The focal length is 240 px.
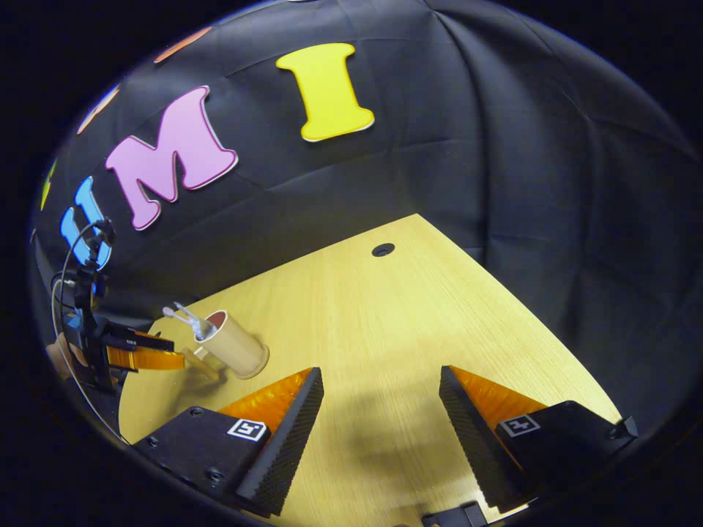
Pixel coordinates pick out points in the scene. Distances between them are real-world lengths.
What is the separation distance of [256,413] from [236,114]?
0.583 metres

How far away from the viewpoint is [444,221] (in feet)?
2.028

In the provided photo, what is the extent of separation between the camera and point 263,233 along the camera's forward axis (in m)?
0.587

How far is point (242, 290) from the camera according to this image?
24.46 inches

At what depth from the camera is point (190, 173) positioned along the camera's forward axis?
0.423 meters

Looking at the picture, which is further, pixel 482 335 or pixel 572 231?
pixel 572 231

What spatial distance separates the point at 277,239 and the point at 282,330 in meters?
0.301

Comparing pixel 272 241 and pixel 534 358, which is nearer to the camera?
pixel 534 358

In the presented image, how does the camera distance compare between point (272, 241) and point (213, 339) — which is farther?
point (272, 241)

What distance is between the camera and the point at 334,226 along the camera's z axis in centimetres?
61.7

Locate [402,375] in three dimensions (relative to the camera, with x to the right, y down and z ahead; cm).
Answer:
(5.8, 15.0, 24.5)

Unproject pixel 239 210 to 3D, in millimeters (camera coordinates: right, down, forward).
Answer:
(-281, -150, 529)

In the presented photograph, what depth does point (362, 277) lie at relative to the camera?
1.509ft

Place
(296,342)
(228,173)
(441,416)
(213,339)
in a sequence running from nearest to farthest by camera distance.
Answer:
(441,416) → (213,339) → (296,342) → (228,173)

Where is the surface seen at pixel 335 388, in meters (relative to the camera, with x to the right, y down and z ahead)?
(-0.024, 0.178, 0.260)

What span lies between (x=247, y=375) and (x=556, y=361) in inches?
17.26

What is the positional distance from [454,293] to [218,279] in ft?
2.131

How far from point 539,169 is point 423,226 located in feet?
1.109

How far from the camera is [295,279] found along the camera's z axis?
0.556 meters

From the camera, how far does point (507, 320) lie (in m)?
0.245

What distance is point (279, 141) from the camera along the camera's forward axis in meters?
0.448

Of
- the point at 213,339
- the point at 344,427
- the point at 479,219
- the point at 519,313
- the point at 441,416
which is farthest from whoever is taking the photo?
the point at 479,219

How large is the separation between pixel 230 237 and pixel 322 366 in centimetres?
45.8
